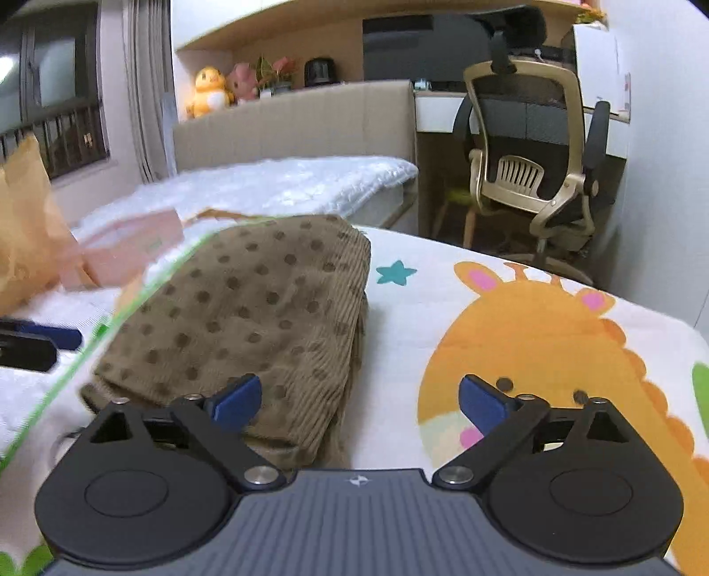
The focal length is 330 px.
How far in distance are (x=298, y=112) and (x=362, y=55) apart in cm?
63.8

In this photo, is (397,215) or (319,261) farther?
(397,215)

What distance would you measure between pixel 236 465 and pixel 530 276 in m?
0.342

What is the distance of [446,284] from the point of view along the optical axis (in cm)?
32.8

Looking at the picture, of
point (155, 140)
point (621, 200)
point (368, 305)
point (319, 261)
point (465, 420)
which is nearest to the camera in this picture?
point (465, 420)

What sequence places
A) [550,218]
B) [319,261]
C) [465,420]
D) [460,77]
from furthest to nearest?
[460,77], [550,218], [319,261], [465,420]

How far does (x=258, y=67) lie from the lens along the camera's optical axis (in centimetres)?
154.1

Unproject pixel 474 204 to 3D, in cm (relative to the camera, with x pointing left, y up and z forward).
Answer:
(-42.8, 36.2, 115.1)

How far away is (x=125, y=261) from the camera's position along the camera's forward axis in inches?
16.32

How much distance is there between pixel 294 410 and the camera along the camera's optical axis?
6.79 inches

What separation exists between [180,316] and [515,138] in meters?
1.306

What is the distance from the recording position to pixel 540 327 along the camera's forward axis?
0.259m

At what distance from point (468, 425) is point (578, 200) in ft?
3.186

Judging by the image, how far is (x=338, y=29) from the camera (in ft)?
4.760

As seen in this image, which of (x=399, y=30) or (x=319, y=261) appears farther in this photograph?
(x=399, y=30)

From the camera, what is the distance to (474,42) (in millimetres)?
1186

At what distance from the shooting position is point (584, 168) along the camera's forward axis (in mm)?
765

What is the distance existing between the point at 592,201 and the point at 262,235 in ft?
3.511

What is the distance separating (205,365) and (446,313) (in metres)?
0.204

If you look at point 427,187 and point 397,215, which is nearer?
point 397,215

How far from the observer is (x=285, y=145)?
1413 mm

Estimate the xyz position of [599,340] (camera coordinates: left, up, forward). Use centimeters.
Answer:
(-21.0, -3.3, 23.5)

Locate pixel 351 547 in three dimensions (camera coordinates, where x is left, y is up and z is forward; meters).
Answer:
(0.001, -0.037, 0.040)
